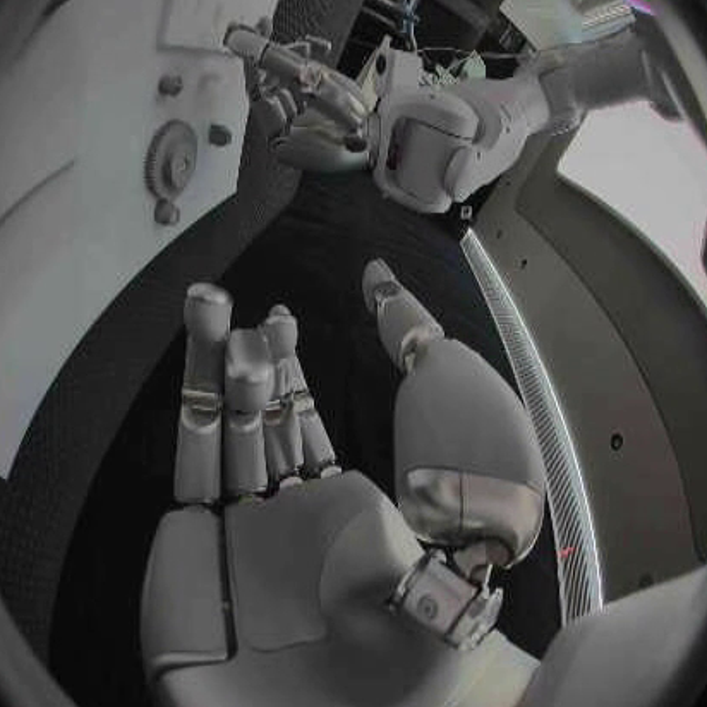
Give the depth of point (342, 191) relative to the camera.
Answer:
155.0 cm
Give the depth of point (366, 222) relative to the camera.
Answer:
147.6 cm
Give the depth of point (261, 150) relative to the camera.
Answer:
31.1 cm
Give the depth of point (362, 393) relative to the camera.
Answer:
81.6 cm
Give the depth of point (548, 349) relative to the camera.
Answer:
110.0 cm
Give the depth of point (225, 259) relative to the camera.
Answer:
36.7 cm
